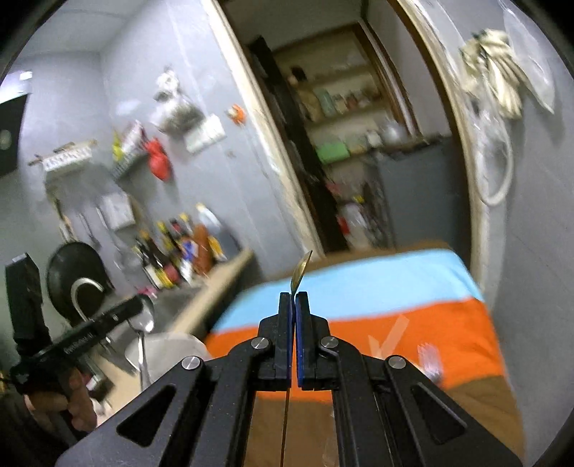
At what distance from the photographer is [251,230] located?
2.853 ft

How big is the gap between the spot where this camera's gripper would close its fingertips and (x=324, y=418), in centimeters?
20.3

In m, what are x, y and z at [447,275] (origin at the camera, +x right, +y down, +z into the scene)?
(0.302, 0.062, 0.339)

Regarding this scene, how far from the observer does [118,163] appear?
75.4 cm

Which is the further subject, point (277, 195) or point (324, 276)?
point (277, 195)

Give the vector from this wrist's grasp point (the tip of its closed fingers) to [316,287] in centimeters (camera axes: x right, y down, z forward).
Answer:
(5.9, 5.9, 33.4)

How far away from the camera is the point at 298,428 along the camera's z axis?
0.670 feet

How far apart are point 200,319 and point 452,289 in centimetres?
60.8

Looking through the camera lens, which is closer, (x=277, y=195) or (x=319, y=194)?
(x=277, y=195)

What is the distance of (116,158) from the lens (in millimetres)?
743

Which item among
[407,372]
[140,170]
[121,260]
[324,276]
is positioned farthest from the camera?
[140,170]

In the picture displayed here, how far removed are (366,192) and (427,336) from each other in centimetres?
147.4

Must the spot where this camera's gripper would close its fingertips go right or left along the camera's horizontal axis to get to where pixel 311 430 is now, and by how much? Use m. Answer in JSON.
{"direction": "right", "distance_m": 0.026}

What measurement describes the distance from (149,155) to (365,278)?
3.334 ft

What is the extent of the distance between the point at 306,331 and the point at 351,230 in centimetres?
165.1

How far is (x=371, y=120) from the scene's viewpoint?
1.679m

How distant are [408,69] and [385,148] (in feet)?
2.101

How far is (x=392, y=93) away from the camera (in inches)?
54.02

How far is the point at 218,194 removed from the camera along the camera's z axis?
831mm

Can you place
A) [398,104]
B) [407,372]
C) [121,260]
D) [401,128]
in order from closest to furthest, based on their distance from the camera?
[407,372] < [121,260] < [401,128] < [398,104]

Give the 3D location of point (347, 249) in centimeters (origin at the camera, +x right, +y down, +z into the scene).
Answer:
(46.6, 5.5, 170.5)

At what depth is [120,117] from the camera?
0.764 meters

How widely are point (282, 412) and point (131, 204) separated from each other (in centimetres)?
105.7

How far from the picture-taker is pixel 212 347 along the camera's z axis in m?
0.407

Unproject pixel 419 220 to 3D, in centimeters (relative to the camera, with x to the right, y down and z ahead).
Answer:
(69.3, -11.7, 102.1)

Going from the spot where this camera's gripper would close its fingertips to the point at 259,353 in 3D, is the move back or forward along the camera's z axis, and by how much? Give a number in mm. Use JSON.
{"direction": "back", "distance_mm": 58}

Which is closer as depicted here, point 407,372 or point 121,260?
point 407,372
